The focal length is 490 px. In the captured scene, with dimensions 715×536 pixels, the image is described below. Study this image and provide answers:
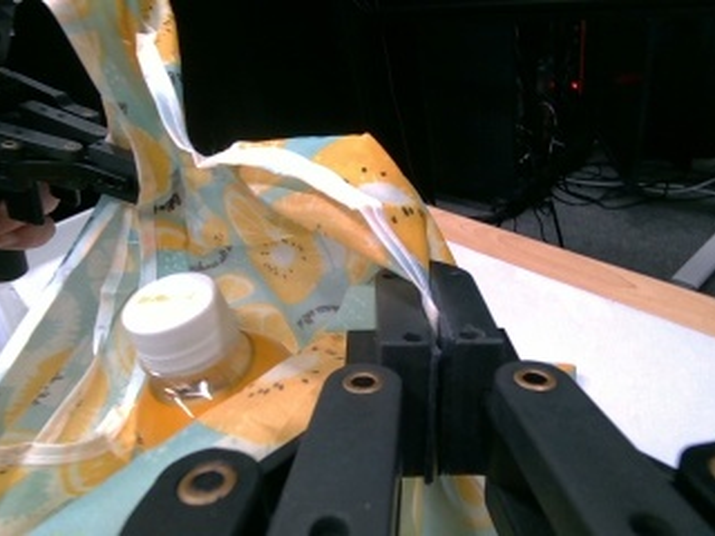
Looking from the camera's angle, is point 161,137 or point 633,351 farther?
point 633,351

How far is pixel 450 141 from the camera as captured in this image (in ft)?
5.535

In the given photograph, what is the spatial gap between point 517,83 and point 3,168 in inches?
61.29

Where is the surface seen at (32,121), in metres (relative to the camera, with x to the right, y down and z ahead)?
(-0.159, -0.072, 0.244)

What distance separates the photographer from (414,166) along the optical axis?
163.2cm

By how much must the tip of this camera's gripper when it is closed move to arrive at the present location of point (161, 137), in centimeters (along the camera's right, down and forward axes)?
(-9.7, -6.2, 9.8)

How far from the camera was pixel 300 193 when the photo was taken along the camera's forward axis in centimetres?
14.9

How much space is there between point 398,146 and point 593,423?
1.588 m

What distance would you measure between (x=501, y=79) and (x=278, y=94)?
687mm

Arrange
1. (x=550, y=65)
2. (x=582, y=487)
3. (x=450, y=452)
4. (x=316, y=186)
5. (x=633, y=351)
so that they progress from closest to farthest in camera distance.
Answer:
(x=582, y=487)
(x=450, y=452)
(x=316, y=186)
(x=633, y=351)
(x=550, y=65)

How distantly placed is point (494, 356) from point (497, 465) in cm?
1.7

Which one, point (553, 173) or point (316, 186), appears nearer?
point (316, 186)

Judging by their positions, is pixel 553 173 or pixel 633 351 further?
pixel 553 173

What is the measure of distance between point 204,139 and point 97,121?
3.947ft

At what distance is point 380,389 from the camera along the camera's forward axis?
68 millimetres

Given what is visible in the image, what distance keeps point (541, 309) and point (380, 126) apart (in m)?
1.272

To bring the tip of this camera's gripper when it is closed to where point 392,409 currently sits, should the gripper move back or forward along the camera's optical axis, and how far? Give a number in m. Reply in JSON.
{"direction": "back", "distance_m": 0.048}

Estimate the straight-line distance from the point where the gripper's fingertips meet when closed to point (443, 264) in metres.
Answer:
0.010

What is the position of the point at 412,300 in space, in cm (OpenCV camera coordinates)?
(1.1, 0.6, 9.5)

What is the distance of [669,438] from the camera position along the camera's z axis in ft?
0.838

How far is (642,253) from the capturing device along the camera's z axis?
1418mm

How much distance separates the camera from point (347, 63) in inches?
56.13

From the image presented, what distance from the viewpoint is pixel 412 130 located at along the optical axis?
1.561 meters

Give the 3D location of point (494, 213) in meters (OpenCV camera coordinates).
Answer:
(0.492, -0.196, 1.716)

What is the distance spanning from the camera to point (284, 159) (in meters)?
0.160

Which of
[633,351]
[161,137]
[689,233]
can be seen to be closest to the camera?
[161,137]

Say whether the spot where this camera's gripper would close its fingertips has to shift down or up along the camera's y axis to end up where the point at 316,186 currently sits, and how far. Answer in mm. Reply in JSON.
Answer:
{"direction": "up", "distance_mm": 30}
